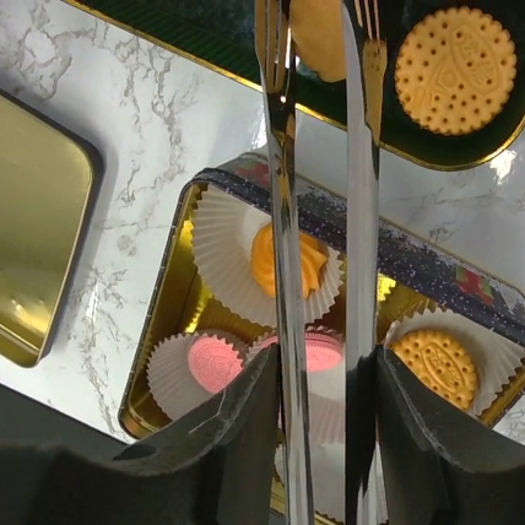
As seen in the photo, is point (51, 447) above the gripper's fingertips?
No.

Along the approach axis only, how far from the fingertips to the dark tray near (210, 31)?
~152 millimeters.

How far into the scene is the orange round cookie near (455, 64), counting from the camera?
~190 millimeters.

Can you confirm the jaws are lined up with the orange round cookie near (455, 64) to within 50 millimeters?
No.

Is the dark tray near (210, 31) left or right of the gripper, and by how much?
53 millimeters to the left.

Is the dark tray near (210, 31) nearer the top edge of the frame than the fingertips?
Yes.

